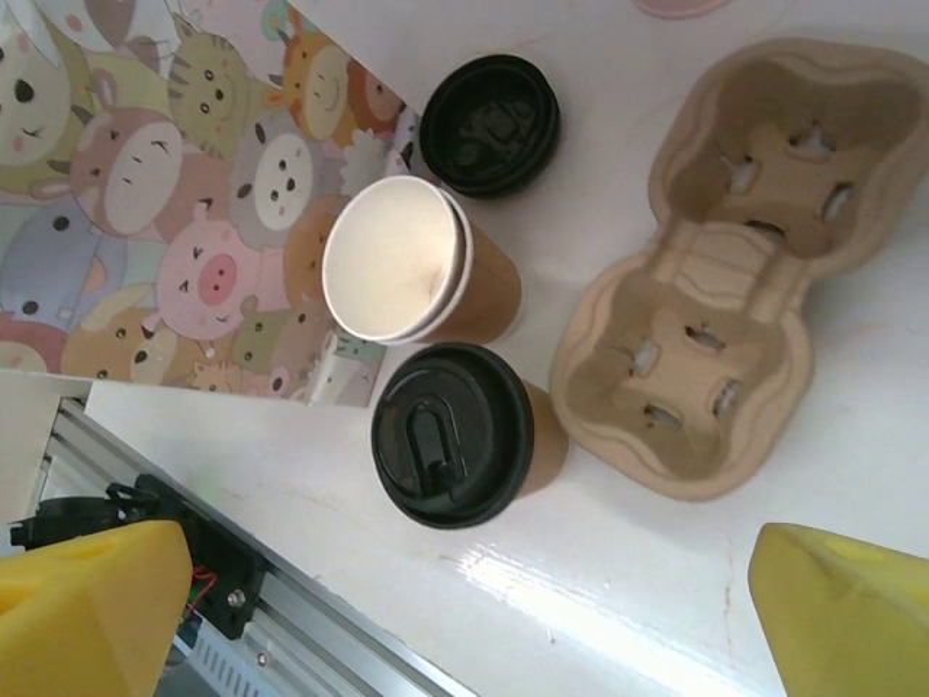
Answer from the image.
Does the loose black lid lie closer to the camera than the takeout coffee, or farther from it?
farther
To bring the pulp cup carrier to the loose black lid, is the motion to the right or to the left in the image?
left
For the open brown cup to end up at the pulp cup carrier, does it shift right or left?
right
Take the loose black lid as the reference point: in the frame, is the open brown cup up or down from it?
down
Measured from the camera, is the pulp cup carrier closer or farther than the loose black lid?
closer
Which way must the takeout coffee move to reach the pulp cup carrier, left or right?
right
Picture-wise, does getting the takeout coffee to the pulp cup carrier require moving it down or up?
up
